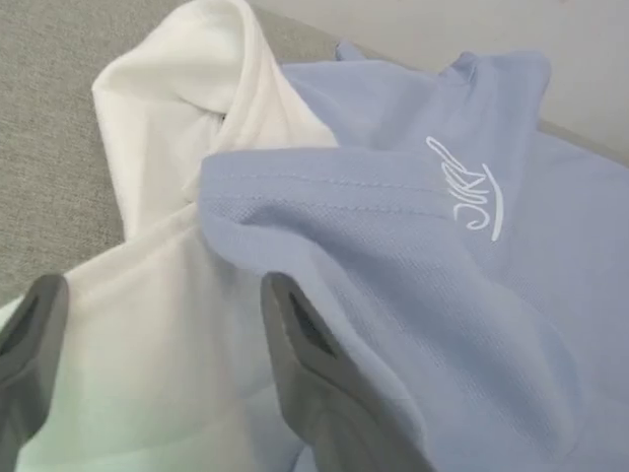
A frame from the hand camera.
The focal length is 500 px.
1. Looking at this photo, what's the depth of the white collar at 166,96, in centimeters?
18.9 centimeters.
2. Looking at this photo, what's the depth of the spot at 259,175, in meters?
0.134 meters.
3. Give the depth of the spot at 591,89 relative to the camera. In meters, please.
0.590 meters.
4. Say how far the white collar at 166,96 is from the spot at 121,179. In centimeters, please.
4.6 centimeters.
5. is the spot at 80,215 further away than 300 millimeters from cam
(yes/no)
No.
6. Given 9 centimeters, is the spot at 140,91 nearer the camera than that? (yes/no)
No.
